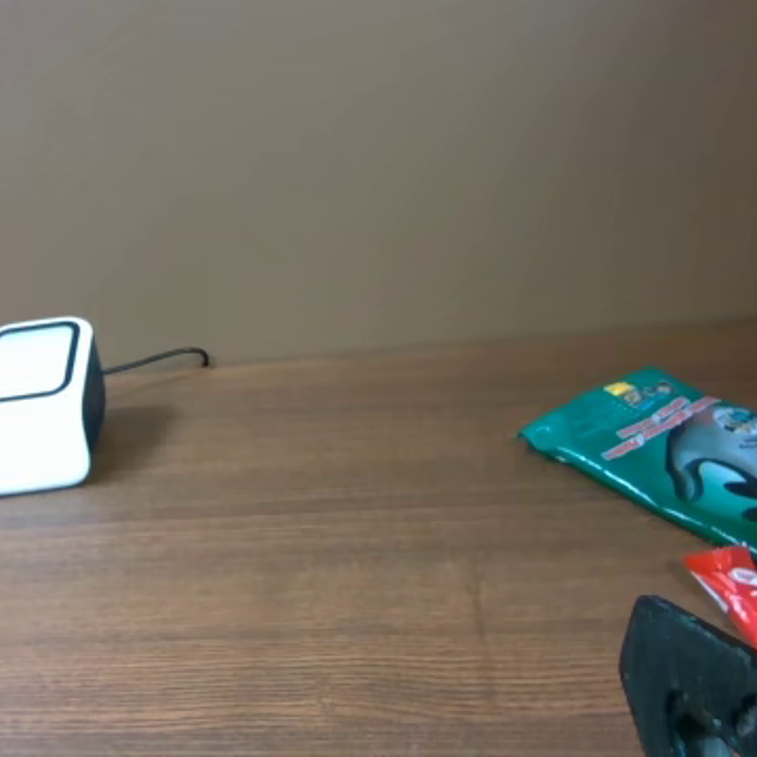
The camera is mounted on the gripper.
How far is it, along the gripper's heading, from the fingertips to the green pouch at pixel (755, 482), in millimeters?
251 mm.
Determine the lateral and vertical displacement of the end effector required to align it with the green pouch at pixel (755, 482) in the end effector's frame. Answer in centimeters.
25.7 cm to the right / 14.1 cm down.
